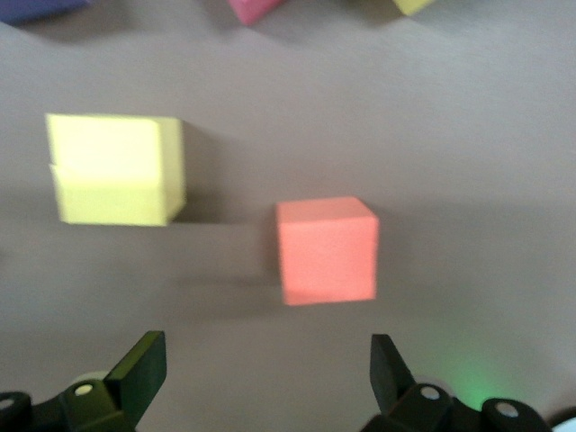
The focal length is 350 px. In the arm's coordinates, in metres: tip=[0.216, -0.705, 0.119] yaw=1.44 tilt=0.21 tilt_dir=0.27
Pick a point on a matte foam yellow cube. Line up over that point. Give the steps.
Matte foam yellow cube: at (117, 166)
Where the gripper would land: (265, 253)
Offset right in the picture ≈ -0.083 m
Offset up in the picture ≈ 0.081 m
Picture right, in the arm's axes = (cos(yaw), sin(yaw)) = (cos(1.44), sin(1.44)) = (0.130, 0.991)
Picture up, in the arm's axes = (-sin(yaw), cos(yaw)) = (-0.991, 0.130)
Move = offset right × picture right + offset up × picture up = -0.083 × (0.130, 0.991) + 0.081 × (-0.991, 0.130) = (-0.091, -0.072) m
New position = tip + move = (0.216, -0.705) + (-0.091, -0.072) = (0.125, -0.777) m
Length of the move = √((-0.091)² + (-0.072)²) = 0.116 m
Lined up before the move (within 0.02 m)? 0.116 ≥ 0.02, so no
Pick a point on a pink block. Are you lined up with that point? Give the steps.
Pink block: at (327, 236)
Where the gripper would land: (265, 253)
Offset right in the picture ≈ 0.040 m
Offset up in the picture ≈ 0.033 m
Picture right, in the arm's axes = (cos(yaw), sin(yaw)) = (cos(1.44), sin(1.44)) = (0.130, 0.991)
Picture up, in the arm's axes = (-sin(yaw), cos(yaw)) = (-0.991, 0.130)
Move = offset right × picture right + offset up × picture up = 0.040 × (0.130, 0.991) + 0.033 × (-0.991, 0.130) = (-0.028, 0.044) m
New position = tip + move = (0.216, -0.705) + (-0.028, 0.044) = (0.188, -0.661) m
Length of the move = √((-0.028)² + 0.044²) = 0.052 m
Lined up (within 0.02 m)? 0.052 ≥ 0.02, so no
